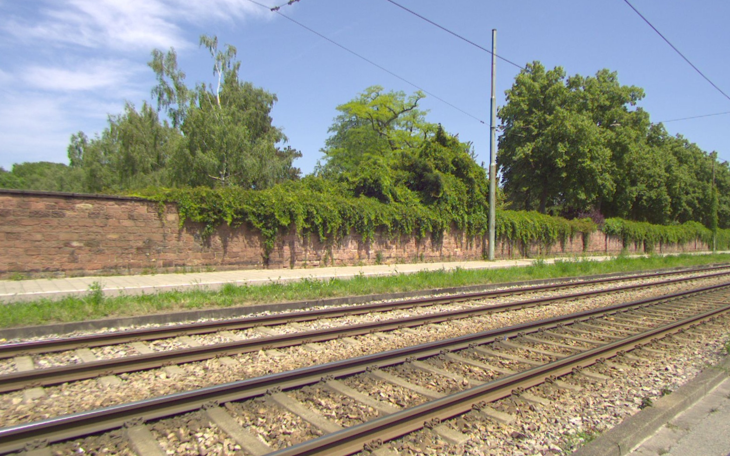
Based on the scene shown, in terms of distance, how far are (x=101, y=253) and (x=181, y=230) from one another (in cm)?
216

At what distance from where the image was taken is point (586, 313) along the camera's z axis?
8983 millimetres

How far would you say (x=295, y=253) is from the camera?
16.0m

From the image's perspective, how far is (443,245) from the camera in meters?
21.9

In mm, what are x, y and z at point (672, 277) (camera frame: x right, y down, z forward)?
(13015, 2002, 19534)

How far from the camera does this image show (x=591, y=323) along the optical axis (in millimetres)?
8417

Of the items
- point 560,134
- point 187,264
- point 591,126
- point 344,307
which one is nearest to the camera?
point 344,307

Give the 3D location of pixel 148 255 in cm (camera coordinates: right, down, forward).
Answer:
(-613, 74, 1297)

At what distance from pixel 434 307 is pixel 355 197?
29.3 feet

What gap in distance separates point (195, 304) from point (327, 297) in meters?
2.74

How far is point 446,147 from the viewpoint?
2303 centimetres

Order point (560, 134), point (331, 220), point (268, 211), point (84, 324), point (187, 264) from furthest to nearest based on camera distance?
point (560, 134)
point (331, 220)
point (268, 211)
point (187, 264)
point (84, 324)

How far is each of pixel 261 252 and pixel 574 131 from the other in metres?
29.9

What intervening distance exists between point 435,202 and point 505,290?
30.3 ft

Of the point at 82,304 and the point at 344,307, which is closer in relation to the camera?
the point at 82,304

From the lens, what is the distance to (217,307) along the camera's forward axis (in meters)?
8.23

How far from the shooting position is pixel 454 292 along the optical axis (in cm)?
1236

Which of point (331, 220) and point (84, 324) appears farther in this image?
point (331, 220)

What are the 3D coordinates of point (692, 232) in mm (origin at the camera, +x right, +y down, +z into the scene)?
(37051, 517, 52407)

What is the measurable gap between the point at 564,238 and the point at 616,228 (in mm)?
8587

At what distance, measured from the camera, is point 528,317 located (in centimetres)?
897

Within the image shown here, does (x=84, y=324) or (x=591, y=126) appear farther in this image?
(x=591, y=126)

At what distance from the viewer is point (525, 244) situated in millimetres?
27098
